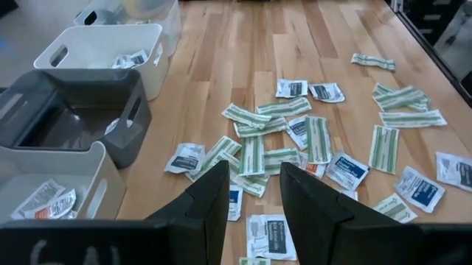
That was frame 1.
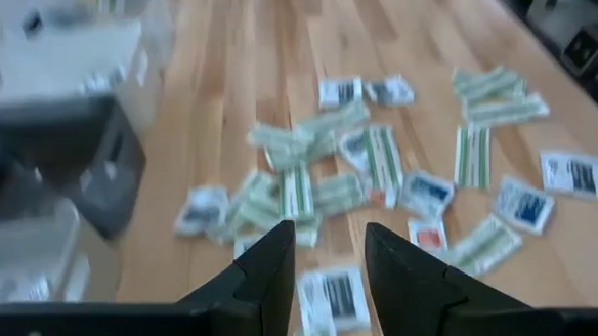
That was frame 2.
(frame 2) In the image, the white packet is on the right.
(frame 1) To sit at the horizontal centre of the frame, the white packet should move left.
